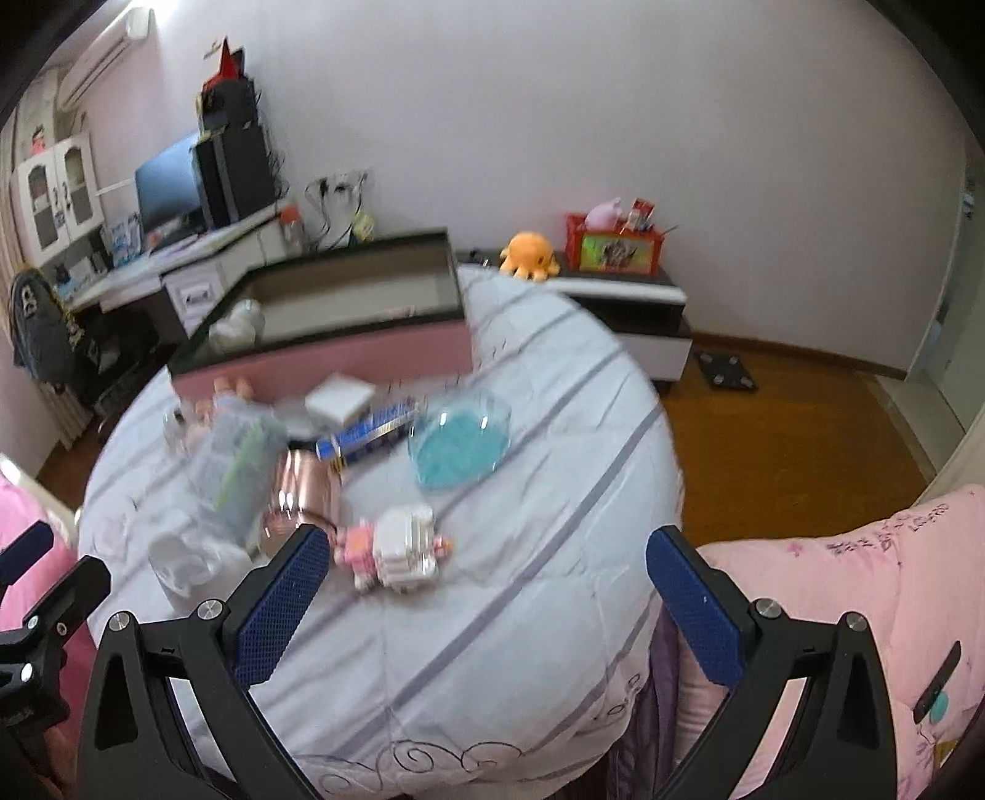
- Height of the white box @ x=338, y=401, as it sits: 1.7 centimetres
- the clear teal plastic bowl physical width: 6.9 centimetres
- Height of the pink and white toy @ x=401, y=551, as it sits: 2.2 centimetres
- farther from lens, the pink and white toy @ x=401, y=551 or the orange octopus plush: the orange octopus plush
